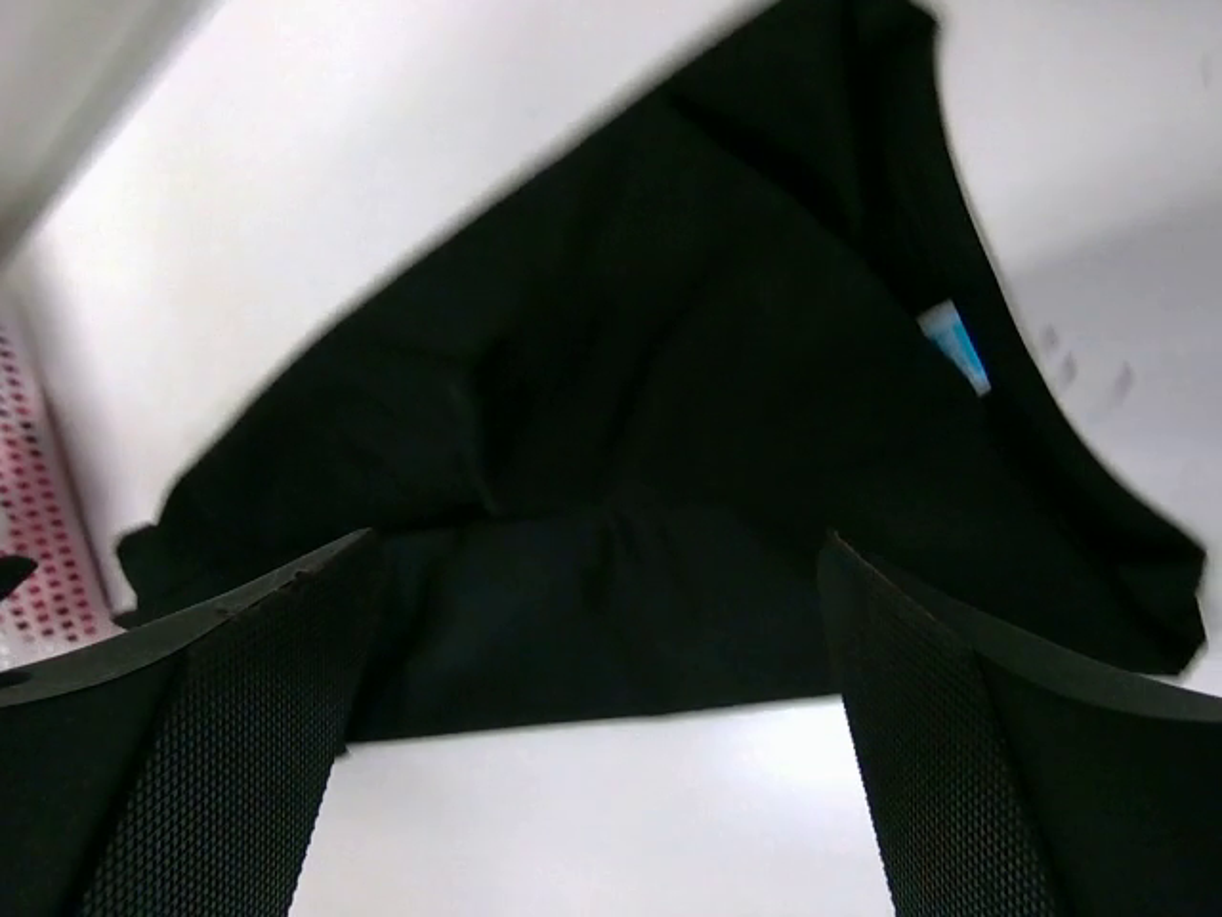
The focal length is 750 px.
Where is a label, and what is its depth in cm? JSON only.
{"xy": [944, 329], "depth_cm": 22.2}
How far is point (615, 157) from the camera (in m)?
0.262
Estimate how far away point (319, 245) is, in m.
0.360
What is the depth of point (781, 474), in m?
0.253
